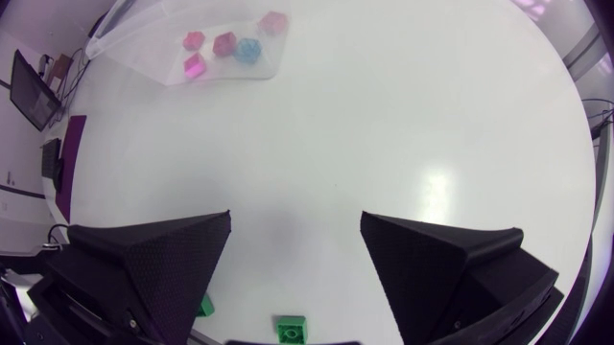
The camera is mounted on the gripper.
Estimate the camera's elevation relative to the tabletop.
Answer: The camera is at 9.6 inches.
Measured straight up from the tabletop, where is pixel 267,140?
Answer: Its height is 0.0 inches.
